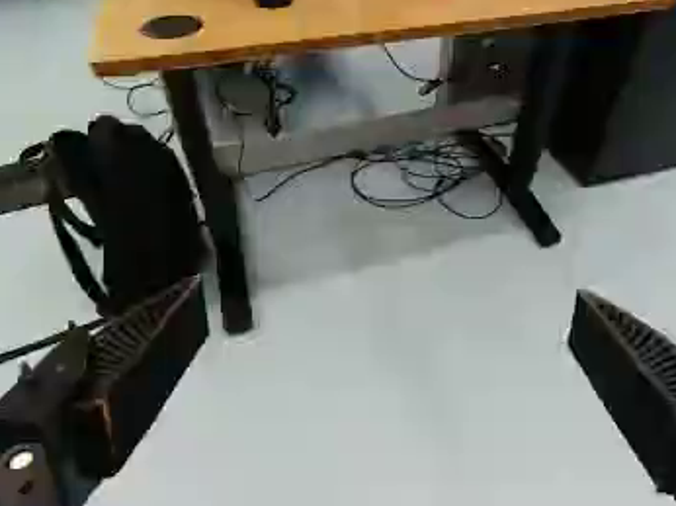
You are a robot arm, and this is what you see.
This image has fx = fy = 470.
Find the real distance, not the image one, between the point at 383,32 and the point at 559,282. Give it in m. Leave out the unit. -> 0.84
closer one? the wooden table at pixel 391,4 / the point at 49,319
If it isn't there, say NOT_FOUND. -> wooden table at pixel 391,4
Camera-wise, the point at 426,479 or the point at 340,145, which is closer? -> point at 426,479
